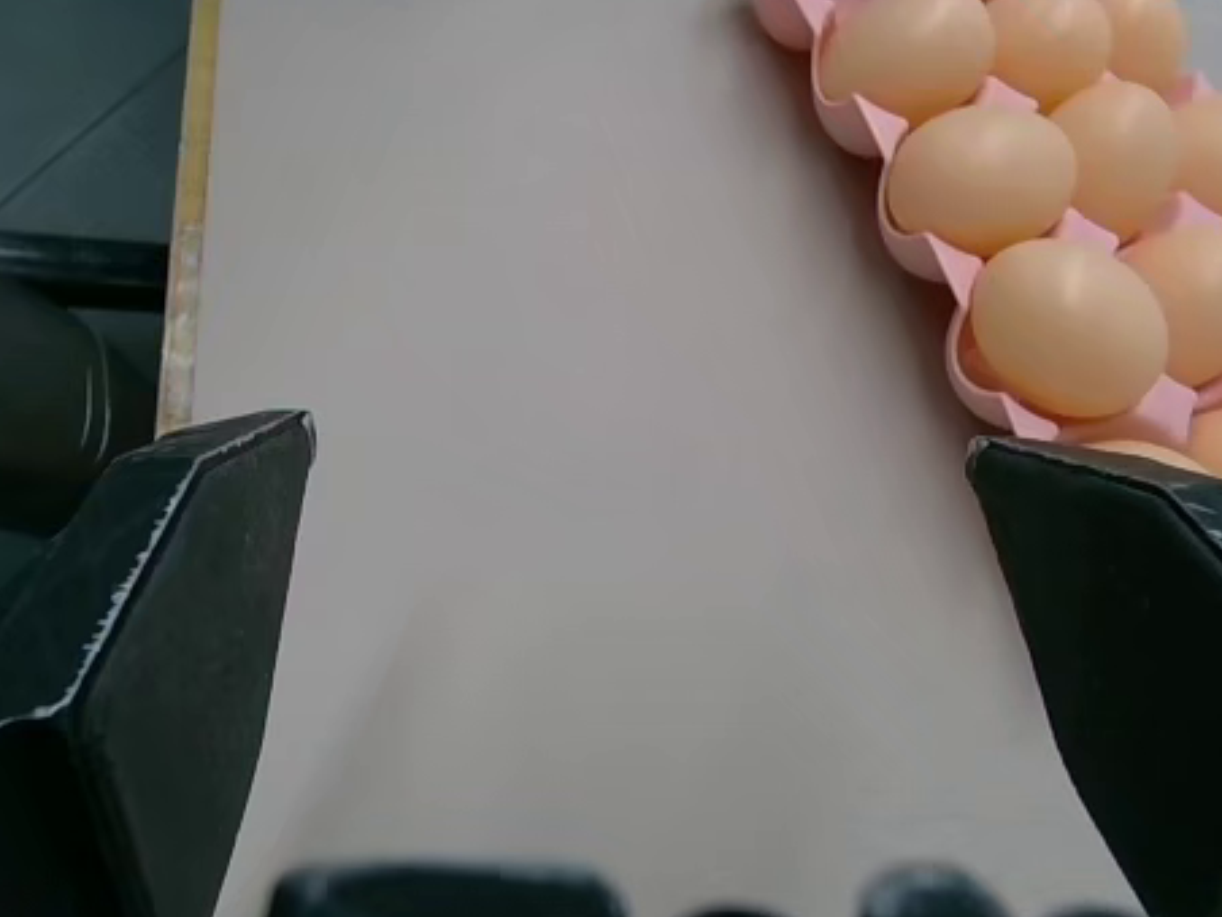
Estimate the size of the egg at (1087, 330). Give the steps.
True span ≈ 4.4 cm
Endpoints: (971, 330), (1166, 330)
Span in pixels = 1166 - 971 = 195 px
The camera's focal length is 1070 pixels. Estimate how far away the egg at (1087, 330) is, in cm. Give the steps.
Depth = focal length · true span / span in pixels = 1070 · 4.4 / 195 = 24.1 cm
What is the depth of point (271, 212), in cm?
26.2
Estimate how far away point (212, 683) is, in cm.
7.4
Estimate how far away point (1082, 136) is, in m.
0.287
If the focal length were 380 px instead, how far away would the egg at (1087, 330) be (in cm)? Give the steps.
Depth = focal length · true span / span in pixels = 380 · 4.4 / 195 = 8.6 cm
